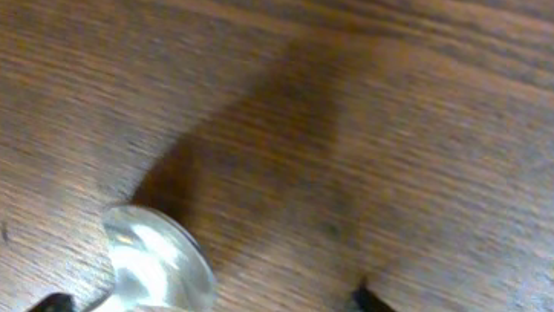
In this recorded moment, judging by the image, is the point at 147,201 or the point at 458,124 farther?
the point at 147,201

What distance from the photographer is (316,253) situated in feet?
0.320

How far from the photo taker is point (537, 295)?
0.090m

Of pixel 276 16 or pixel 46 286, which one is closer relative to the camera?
pixel 276 16

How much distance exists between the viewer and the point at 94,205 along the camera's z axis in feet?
0.352

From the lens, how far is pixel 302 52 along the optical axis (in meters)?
0.085

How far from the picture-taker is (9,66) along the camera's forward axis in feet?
0.327

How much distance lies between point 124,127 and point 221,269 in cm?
3.6

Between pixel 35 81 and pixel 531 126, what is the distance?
92 mm

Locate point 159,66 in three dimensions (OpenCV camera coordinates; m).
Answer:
(-0.022, -0.017, 0.092)

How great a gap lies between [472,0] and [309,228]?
0.047m

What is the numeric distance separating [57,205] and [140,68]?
0.136 ft

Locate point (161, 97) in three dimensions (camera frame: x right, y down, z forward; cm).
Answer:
(-2.2, -1.1, 9.4)

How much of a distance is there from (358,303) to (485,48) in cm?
4.7

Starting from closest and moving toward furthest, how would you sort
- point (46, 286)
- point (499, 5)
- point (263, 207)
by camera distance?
1. point (499, 5)
2. point (263, 207)
3. point (46, 286)

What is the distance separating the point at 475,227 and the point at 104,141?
7.2cm

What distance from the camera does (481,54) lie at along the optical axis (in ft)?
0.257

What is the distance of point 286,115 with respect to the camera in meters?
0.089

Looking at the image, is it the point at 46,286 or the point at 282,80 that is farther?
the point at 46,286

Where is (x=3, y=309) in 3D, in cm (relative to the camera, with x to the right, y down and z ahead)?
(-7.5, 4.2, 12.8)

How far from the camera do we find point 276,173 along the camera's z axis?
9.4 cm

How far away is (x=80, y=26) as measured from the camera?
3.64 inches

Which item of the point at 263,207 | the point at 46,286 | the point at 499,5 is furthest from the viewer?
the point at 46,286
